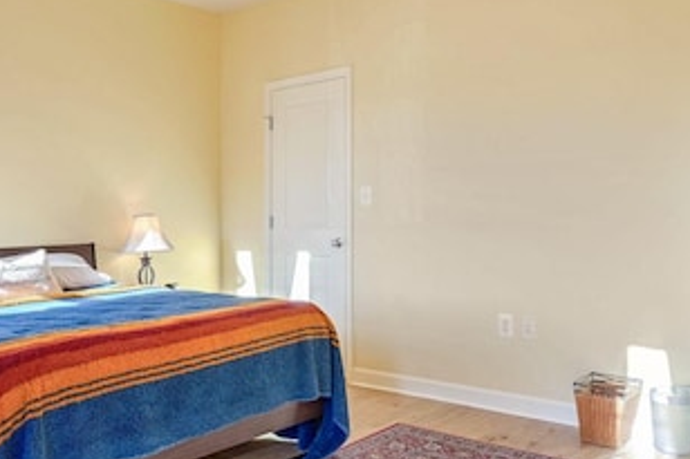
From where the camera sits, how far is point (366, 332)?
4518 millimetres

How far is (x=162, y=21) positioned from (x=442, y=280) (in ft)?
9.12

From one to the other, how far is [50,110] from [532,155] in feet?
9.77

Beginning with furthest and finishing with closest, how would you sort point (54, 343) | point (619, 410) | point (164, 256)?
1. point (164, 256)
2. point (619, 410)
3. point (54, 343)

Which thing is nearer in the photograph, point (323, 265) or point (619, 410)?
point (619, 410)

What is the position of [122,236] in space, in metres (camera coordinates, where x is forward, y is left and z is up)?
(4.84, 1.53, -0.04)

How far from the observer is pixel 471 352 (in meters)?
3.99

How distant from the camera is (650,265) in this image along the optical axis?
330 cm

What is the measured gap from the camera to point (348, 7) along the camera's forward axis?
4.50m

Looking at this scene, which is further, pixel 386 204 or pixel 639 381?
pixel 386 204

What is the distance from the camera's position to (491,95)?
384 centimetres

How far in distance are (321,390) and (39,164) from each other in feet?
8.02

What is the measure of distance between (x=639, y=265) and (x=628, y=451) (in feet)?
2.89

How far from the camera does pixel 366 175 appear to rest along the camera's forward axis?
4460mm

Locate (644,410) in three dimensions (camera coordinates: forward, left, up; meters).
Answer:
(3.26, -1.44, -0.87)

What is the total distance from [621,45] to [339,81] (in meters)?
1.87

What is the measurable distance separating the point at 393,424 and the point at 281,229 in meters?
1.87

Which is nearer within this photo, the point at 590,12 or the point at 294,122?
the point at 590,12

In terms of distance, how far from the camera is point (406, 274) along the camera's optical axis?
428 centimetres

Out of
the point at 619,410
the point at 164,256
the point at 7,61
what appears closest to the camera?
the point at 619,410

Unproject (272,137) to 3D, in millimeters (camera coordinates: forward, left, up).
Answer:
(5056, 524, 678)

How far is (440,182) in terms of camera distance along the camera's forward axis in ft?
13.4

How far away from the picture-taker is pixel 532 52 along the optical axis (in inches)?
145
